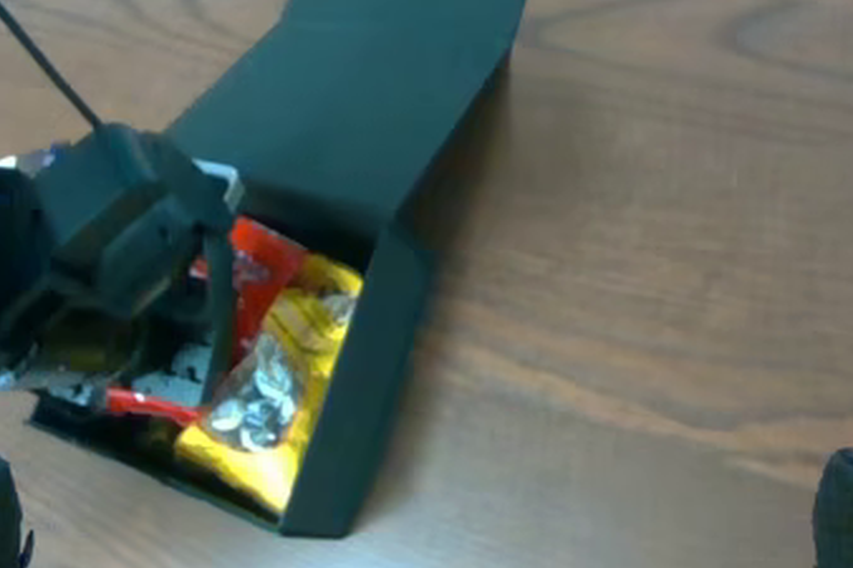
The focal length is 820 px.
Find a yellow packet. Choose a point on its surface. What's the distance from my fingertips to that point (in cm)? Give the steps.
Where the fingertips would meet: at (404, 516), depth ~ 9.5 cm
Yellow packet: at (248, 435), depth ~ 46.1 cm
Ahead = object depth - fingertip depth = 46.1 - 9.5 = 36.6 cm
Right of the fingertips ~ -8.9 cm
Down from the fingertips ~ 8.9 cm
Total distance = sqrt(ahead**2 + right**2 + down**2) = sqrt(36.6**2 + (-8.9)**2 + 8.9**2) = 38.7 cm
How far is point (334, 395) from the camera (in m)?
0.449
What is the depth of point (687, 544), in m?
0.427
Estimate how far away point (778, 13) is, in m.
0.518
